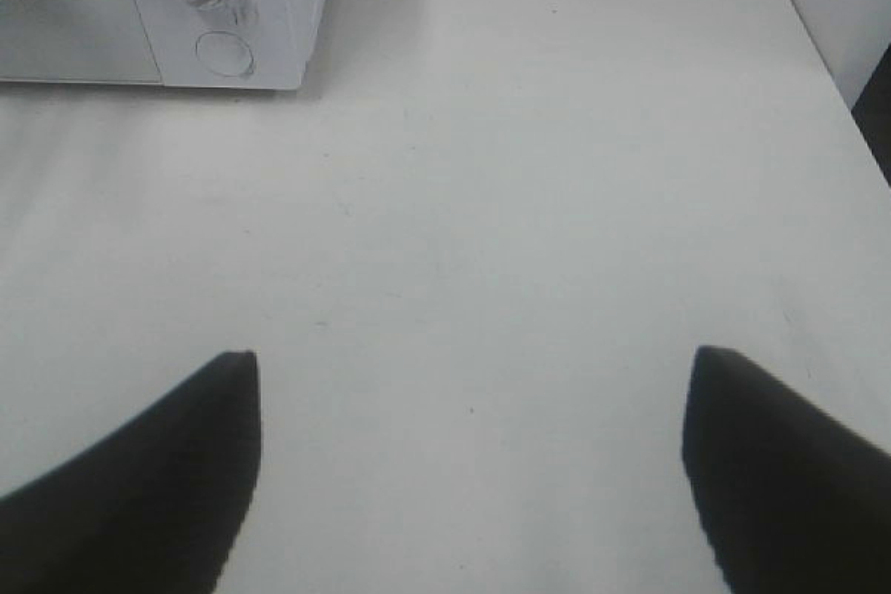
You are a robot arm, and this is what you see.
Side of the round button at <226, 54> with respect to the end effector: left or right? Easy: left.
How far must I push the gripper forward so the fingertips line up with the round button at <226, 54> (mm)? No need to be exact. It's 392 mm.
